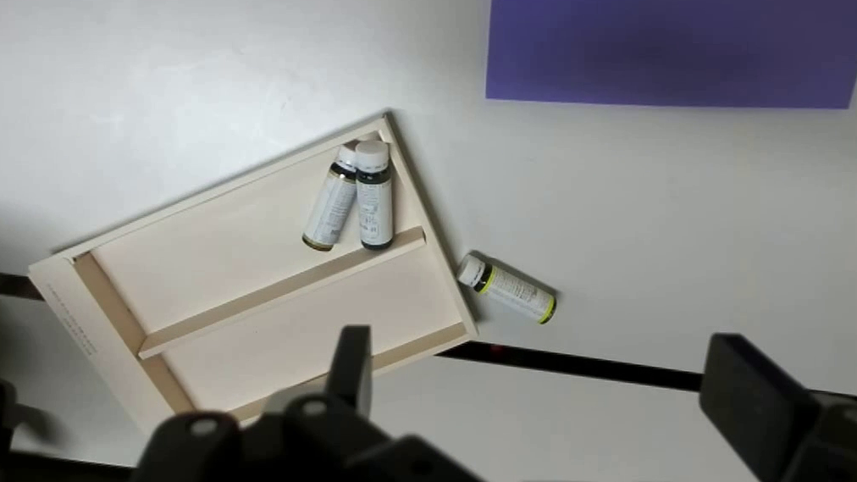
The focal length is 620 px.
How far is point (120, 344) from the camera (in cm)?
47.4
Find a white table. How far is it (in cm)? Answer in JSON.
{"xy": [684, 229], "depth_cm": 47.7}
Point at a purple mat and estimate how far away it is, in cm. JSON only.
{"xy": [667, 51], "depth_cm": 42.8}
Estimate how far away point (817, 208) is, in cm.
47.3
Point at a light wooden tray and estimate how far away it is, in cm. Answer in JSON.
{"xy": [84, 334], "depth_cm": 46.9}
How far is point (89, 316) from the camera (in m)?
0.464
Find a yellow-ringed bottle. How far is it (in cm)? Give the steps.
Location: (511, 290)
Edge pixels: (461, 265), (554, 312)
Size in the image = √((554 − 461)² + (312 − 265)²) = 104 px
Actual size ≈ 8.2 cm
Depth = focal length × actual size ÷ size in the image = 620 × 8.2 ÷ 104 = 48.9 cm
